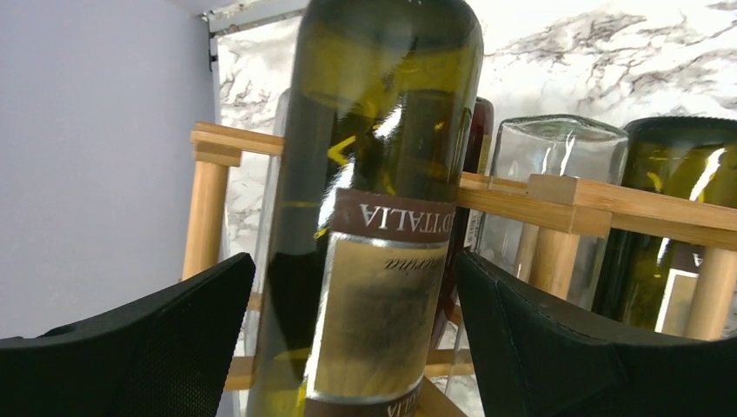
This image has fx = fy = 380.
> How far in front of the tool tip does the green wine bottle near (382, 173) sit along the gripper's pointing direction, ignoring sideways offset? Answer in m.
0.008
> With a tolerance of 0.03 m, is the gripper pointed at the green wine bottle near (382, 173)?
no
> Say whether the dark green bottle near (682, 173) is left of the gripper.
no
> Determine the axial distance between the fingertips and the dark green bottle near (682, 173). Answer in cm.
7.4
